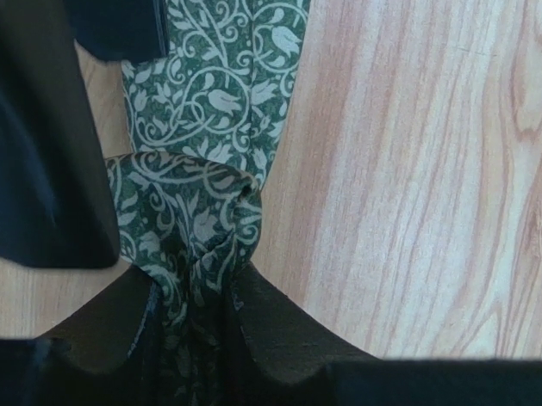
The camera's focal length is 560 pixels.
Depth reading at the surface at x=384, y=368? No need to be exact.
About 3 cm
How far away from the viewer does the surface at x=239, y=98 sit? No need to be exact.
About 14 cm
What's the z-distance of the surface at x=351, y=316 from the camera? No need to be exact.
About 16 cm
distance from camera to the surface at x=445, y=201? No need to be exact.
About 15 cm
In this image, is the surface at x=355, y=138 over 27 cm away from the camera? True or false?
False
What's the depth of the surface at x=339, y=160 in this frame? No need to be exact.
About 15 cm
